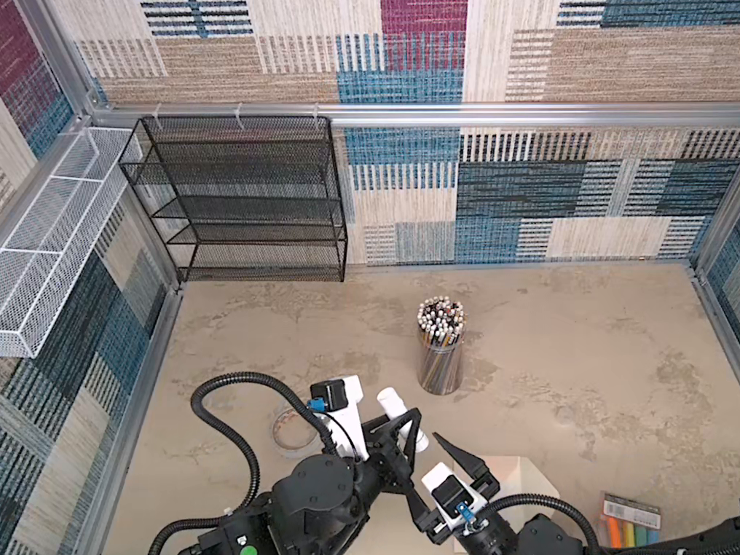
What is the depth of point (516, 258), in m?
1.257
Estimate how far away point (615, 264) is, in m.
1.251
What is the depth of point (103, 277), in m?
1.005
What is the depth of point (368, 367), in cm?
106.4
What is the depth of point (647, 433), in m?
0.969
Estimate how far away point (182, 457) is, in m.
0.953
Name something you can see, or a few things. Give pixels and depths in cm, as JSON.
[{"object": "metal cup of pencils", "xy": [440, 320], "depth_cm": 89.3}, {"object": "white wire mesh basket", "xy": [12, 309], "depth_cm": 71.3}, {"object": "black wire shelf rack", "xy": [225, 199], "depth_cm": 111.7}]
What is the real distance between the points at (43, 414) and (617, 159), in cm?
108.2
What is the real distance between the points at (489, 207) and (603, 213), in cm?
24.3
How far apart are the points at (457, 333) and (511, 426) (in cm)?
21.3
